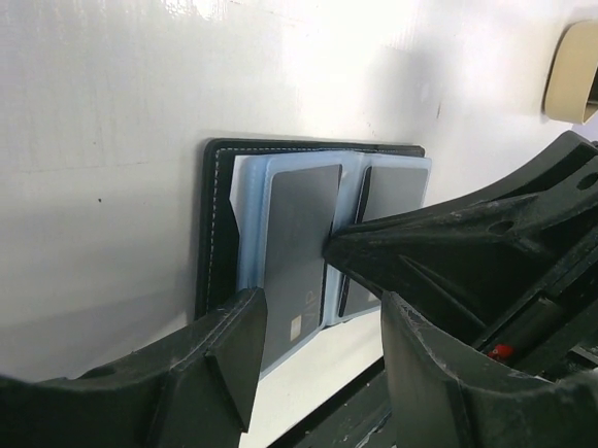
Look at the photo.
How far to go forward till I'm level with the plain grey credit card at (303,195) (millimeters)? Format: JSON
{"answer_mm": 42}
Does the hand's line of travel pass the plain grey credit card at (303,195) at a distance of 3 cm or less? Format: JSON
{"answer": true}
